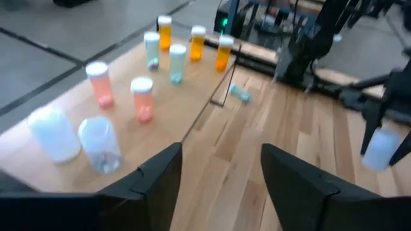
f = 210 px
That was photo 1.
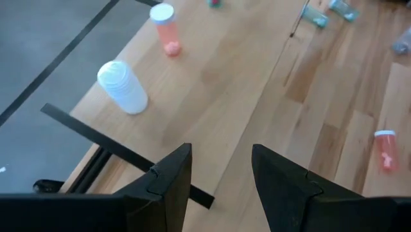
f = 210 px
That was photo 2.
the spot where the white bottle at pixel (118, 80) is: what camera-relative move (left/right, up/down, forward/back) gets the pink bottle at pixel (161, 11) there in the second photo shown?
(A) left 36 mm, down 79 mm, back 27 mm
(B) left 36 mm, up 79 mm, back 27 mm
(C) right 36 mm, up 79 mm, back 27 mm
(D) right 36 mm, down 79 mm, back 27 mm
A

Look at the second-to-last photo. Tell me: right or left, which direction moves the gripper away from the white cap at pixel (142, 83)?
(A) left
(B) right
B

